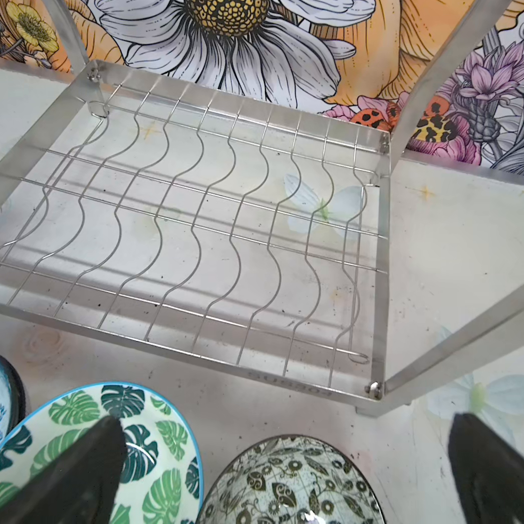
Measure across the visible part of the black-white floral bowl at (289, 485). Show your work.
Real size ≈ 9.3 cm
Edge pixels: (216, 479), (366, 479)
Apparent size = 366 − 216 = 150 px
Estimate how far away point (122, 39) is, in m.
0.456
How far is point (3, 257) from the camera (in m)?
0.334
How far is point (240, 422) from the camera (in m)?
0.285
